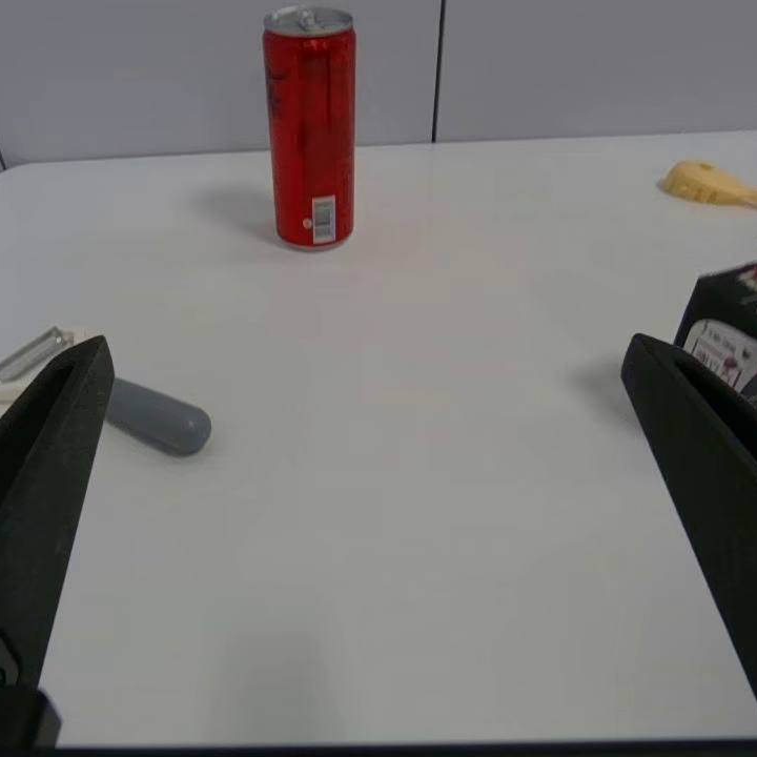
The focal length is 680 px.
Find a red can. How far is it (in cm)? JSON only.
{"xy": [308, 33], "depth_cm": 39.4}
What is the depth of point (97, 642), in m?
0.272
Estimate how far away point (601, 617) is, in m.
0.271
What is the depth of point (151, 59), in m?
0.577
